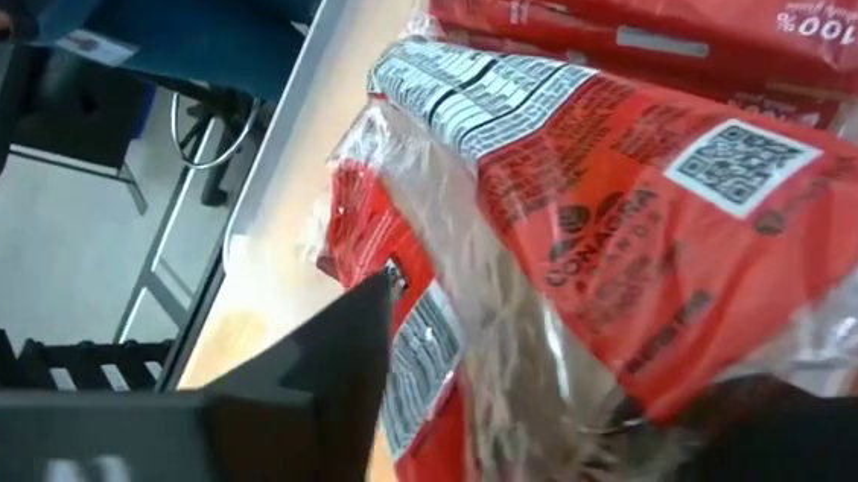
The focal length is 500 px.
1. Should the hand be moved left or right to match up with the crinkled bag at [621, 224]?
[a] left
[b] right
b
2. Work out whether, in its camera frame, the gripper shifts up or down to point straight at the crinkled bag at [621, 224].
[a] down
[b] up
b
